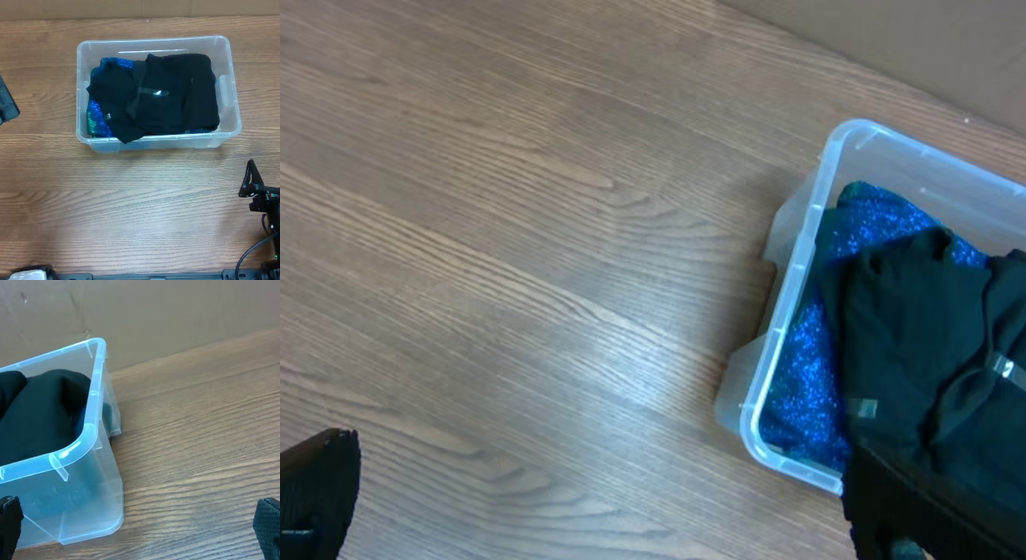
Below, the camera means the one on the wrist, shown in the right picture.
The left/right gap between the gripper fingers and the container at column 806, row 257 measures 15.3 cm right.
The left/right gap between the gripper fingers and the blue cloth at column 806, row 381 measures 15.2 cm right.
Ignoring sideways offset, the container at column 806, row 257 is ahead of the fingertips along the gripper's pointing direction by 26.9 cm.
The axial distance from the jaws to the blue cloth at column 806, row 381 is 22.6 cm.
